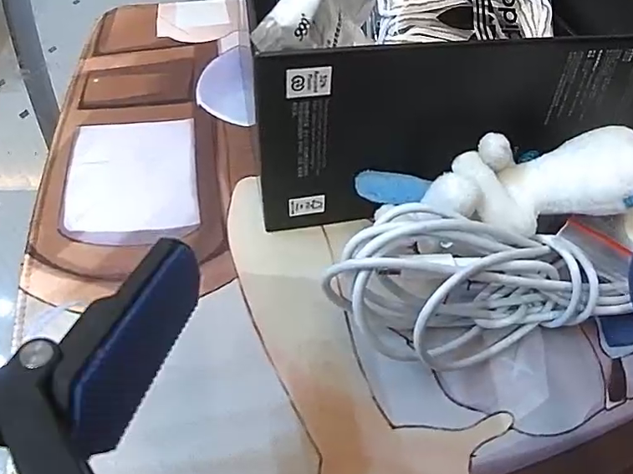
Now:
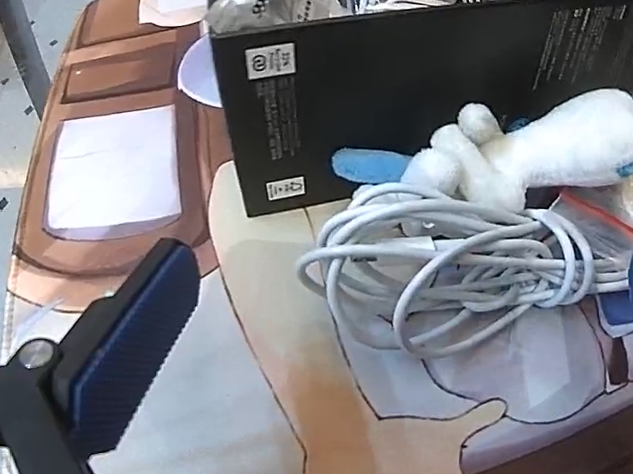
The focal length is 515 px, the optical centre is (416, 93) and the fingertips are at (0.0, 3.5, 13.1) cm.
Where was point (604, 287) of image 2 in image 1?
[608, 309]
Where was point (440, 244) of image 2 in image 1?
[460, 261]
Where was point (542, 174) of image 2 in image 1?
[553, 202]
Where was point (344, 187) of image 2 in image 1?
[363, 207]
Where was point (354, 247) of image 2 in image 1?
[381, 260]
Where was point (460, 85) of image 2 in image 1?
[477, 116]
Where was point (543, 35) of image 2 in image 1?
[557, 73]
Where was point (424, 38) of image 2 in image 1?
[447, 70]
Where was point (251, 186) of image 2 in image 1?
[273, 202]
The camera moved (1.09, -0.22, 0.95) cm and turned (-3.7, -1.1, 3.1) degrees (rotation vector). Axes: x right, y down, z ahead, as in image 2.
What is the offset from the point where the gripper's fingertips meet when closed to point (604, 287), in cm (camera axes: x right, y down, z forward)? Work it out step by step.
In image 1: (608, 309)
Lens distortion: too large to triangulate
Estimated depth ≈ 14.2 cm
Right of the camera ≈ 5.8 cm
Down from the camera ≈ 5.9 cm
Offset = (right, down, depth) − fingertips = (5.8, 5.9, 14.2) − (0.0, 3.5, 13.1) = (5.8, 2.4, 1.1) cm
Between the fingers? no
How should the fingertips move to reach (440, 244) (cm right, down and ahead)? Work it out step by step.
In image 1: (460, 261)
Lens distortion: small
Corrected for the turn = (460, 261) rotated by (3.7, 1.1, -3.1) degrees = (477, 222)
Disparity in x = 477 − 440 = 37 px
Pixels from centre = 477 − 416 = 61 px
Depth = (focal length × move right − pixels from centre × move ahead) / disparity = (515 × 1.09 − 61 × 0.95) / 37 = (561.35 − 57.95) / 37 = 503.4 / 37 = 13.6 cm
Right of the camera = (x − centre x) × depth / focal length = (440 − 416) × 13.6 / 515 = 0.6 cm
Down from the camera = (y − centre y) × depth / focal length = (244 − 93) × 13.6 / 515 = 4.0 cm
Offset = (right, down, depth) − fingertips = (0.6, 4.0, 13.6) − (0.0, 3.5, 13.1) = (0.6, 0.5, 0.5) cm
Between the fingers? yes
